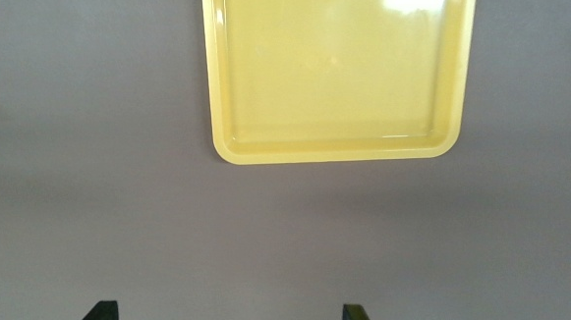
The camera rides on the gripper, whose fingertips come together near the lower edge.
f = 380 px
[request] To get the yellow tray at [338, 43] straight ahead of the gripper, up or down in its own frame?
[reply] up
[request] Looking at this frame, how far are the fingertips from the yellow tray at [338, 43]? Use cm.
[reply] approximately 42.6 cm
